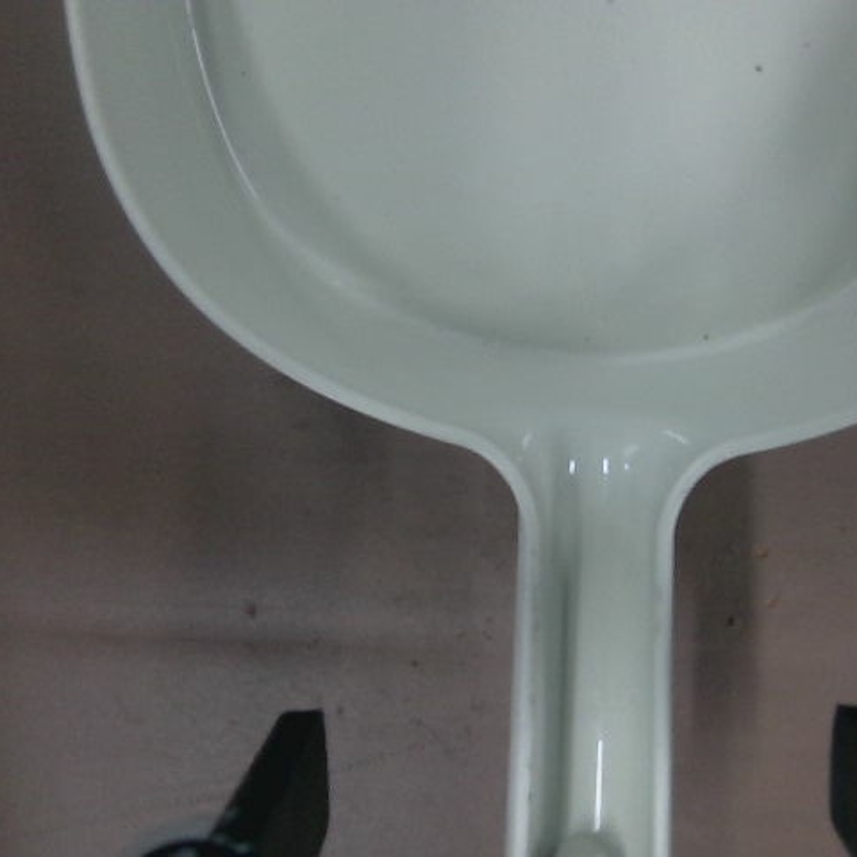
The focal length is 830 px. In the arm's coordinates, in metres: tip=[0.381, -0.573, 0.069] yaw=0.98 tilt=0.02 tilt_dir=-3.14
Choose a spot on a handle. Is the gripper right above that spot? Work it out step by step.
Handle: pixel (590, 661)
Going straight down, the gripper lands at: (575, 725)
Error right in the picture ≈ 0.004 m
Error up in the picture ≈ 0.011 m
Picture right, in the arm's axes = (cos(yaw), sin(yaw)) = (cos(0.98), sin(0.98)) = (0.557, 0.830)
Picture up, in the arm's axes = (-sin(yaw), cos(yaw)) = (-0.830, 0.557)
Move = error right × picture right + error up × picture up = 0.004 × (0.557, 0.830) + 0.011 × (-0.830, 0.557) = (-0.007, 0.009) m
New position = tip + move = (0.381, -0.573) + (-0.007, 0.009) = (0.374, -0.564) m
Length of the move = √((-0.007)² + 0.009²) = 0.011 m
Lined up (within 0.02 m)? 0.011 < 0.02, so yes
